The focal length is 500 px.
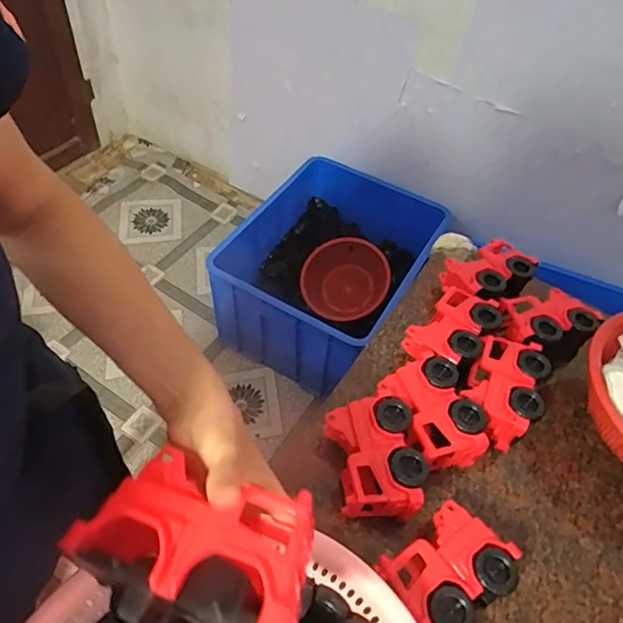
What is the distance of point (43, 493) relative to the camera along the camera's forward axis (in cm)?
34.9

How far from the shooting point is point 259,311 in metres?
1.27

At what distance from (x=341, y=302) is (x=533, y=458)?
0.95 meters

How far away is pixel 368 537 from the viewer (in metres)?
0.63

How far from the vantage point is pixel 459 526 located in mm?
590

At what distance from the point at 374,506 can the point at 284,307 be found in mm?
677

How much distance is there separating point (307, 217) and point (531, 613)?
1.30m

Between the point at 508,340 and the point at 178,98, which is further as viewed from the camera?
the point at 178,98

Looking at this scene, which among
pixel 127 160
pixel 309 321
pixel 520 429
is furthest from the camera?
pixel 127 160

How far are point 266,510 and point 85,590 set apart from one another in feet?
0.83

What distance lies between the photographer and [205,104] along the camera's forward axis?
1.87m

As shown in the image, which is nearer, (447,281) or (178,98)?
(447,281)

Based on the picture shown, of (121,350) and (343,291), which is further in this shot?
(343,291)

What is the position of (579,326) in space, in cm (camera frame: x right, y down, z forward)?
(42.2, 2.3, 79.2)

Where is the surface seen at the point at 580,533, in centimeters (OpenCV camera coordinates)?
(35.8, 29.5, 66.8)

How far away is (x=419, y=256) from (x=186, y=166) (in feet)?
3.34

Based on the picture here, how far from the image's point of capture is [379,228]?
170.1 cm

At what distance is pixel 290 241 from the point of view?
1.61m

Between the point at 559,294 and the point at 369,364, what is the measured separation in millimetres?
368

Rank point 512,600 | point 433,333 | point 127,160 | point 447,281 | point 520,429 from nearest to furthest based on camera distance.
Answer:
point 512,600 < point 520,429 < point 433,333 < point 447,281 < point 127,160

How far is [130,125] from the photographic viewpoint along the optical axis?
6.613 feet

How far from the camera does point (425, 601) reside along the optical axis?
1.674ft

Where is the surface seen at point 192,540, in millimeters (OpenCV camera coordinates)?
(-74, 143, 308)
